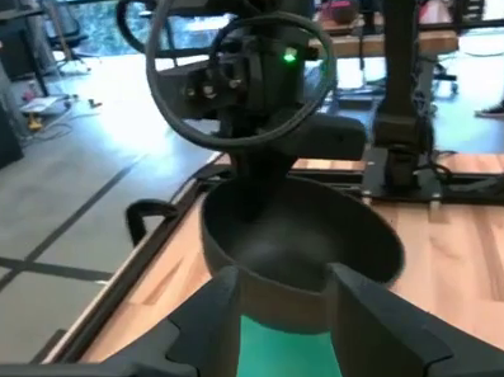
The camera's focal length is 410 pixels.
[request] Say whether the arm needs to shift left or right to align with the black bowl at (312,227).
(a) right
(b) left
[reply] a
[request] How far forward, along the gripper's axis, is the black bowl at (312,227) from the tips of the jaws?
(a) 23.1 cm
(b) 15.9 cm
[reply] a
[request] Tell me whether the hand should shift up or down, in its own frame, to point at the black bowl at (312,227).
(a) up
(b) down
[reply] b
